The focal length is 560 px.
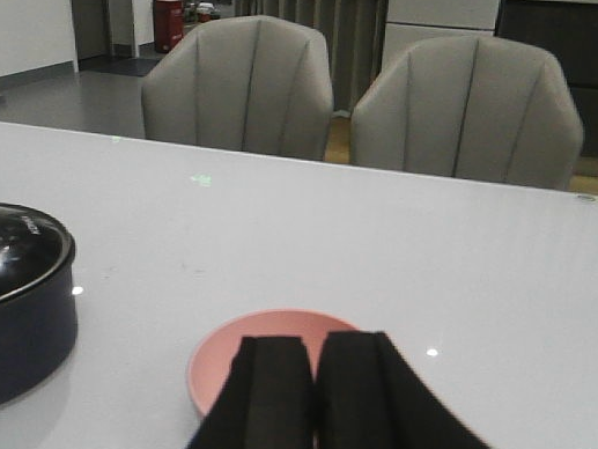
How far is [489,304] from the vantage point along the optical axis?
0.57m

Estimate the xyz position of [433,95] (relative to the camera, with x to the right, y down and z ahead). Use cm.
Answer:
(30.9, -29.7, 130.0)

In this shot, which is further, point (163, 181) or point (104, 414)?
point (163, 181)

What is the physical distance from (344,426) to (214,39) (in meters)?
1.42

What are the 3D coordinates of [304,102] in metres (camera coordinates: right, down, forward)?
(0.014, -0.286, 1.324)

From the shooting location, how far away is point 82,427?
0.41 metres

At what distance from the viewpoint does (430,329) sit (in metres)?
0.53

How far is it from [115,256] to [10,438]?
0.26m

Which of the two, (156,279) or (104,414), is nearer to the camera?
(104,414)

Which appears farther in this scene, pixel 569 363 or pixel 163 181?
pixel 163 181

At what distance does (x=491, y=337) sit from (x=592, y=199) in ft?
1.40

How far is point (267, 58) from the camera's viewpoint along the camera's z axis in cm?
139.7

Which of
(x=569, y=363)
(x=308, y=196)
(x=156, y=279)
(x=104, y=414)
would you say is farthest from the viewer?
(x=308, y=196)

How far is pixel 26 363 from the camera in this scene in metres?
0.43

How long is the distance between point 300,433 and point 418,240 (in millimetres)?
634

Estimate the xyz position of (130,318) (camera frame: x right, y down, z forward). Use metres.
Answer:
(-0.157, 0.087, 0.531)

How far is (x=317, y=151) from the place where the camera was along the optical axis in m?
1.32

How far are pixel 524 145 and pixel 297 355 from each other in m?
1.26

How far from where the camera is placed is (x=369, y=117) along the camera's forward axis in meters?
1.25

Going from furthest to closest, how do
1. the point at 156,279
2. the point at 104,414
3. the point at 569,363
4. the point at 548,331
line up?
the point at 156,279 → the point at 548,331 → the point at 569,363 → the point at 104,414

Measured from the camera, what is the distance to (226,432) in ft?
0.27

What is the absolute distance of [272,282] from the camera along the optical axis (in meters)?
0.60

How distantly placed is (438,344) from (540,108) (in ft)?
2.87
